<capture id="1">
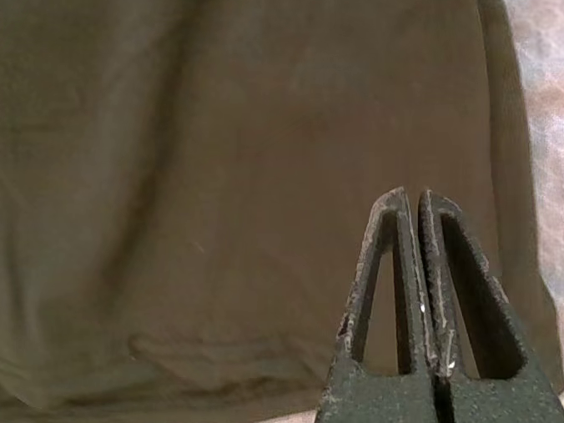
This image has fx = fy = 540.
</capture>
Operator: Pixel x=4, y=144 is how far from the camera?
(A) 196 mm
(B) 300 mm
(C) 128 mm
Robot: (A) 196 mm
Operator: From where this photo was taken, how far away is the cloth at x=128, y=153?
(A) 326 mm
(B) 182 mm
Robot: (B) 182 mm
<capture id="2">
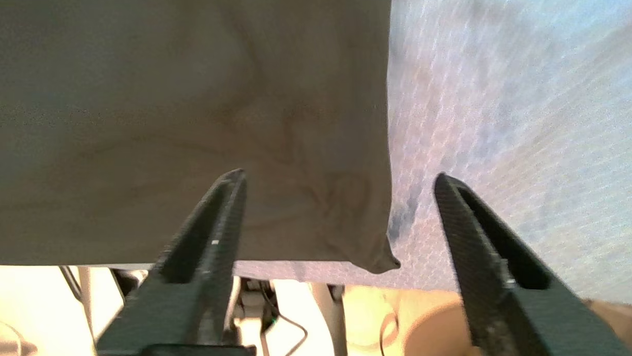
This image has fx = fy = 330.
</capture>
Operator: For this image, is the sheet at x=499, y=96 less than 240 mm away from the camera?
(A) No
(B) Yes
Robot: (B) Yes
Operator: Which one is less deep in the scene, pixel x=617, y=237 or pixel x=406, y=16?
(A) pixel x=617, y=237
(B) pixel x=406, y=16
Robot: (B) pixel x=406, y=16
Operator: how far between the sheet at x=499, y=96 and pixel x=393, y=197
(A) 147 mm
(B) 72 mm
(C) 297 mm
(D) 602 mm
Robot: (B) 72 mm
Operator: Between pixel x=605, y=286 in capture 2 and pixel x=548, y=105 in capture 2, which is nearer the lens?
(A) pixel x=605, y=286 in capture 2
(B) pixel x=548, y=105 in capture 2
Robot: (B) pixel x=548, y=105 in capture 2
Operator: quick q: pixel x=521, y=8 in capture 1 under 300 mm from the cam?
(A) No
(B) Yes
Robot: (B) Yes
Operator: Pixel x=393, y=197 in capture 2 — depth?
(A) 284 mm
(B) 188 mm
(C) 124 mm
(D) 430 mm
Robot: (B) 188 mm
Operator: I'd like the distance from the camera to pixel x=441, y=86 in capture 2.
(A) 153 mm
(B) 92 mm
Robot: (A) 153 mm
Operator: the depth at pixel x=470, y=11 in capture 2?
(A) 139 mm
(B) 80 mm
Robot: (A) 139 mm
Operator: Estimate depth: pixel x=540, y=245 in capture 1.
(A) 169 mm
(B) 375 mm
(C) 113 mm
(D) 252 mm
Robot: (A) 169 mm
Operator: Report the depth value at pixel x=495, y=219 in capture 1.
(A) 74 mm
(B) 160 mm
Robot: (B) 160 mm
